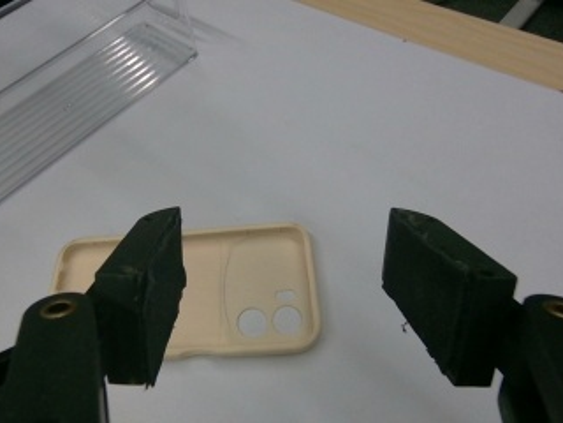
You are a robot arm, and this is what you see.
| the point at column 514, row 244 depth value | 9.8 inches |
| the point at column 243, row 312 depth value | 9.1 inches |
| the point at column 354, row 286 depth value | 9.4 inches |
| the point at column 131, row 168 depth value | 11.6 inches |
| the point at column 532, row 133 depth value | 11.6 inches |
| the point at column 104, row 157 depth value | 11.8 inches |
